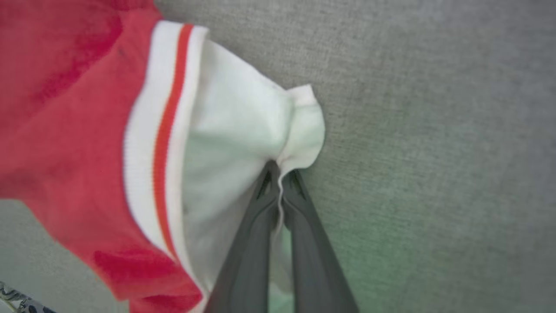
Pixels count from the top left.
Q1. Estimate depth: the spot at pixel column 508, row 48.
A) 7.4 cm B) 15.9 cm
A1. A)

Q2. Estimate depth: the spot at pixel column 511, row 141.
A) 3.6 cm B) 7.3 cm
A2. B)

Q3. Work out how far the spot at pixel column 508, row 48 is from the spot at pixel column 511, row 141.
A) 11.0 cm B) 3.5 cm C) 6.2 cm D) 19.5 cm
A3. B)

